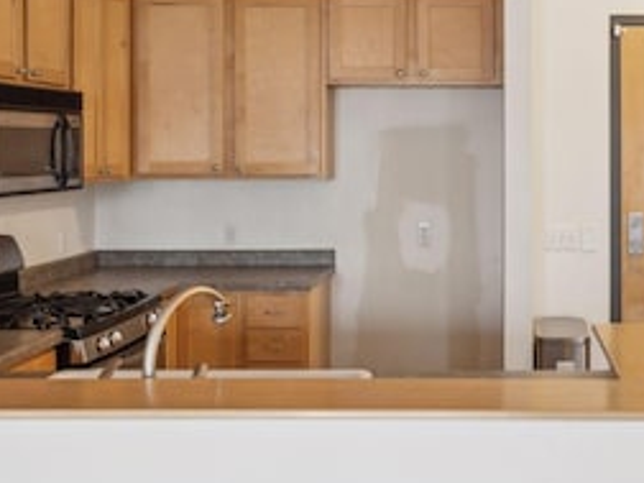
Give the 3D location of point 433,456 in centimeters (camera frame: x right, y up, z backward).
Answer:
(22, -41, -189)

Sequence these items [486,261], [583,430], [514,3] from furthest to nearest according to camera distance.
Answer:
[486,261] → [514,3] → [583,430]

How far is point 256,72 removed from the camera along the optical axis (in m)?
4.72

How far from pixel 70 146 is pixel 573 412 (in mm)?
2857

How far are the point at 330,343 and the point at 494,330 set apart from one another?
839mm

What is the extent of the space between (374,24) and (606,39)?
112 centimetres

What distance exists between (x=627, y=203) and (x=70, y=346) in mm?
2585

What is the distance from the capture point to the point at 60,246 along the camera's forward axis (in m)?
4.87

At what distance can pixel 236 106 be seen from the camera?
4747 millimetres

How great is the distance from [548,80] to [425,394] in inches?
115

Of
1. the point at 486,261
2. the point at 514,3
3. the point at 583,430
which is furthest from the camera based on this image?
the point at 486,261

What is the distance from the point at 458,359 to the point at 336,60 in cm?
165

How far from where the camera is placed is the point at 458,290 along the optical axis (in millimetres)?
4978

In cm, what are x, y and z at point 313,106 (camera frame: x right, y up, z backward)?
(-3, 65, -468)

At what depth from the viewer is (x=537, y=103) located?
14.8 feet

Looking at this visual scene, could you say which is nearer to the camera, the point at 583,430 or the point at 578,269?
the point at 583,430

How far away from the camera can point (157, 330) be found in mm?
2178

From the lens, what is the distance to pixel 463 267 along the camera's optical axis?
4965 millimetres

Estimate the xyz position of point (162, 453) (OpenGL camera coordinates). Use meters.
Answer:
(-0.29, -0.40, -1.97)

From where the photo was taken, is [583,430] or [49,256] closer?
[583,430]

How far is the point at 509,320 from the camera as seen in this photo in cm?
415

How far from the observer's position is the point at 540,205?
457cm
